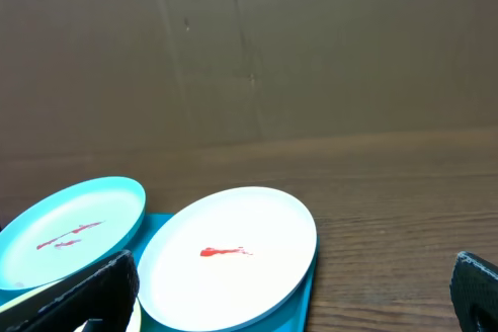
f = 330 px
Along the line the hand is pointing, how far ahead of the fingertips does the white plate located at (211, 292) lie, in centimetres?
15.0 centimetres.
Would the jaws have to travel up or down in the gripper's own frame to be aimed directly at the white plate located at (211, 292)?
Down.
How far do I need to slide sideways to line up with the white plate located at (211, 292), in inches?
Left: 3.0 inches.
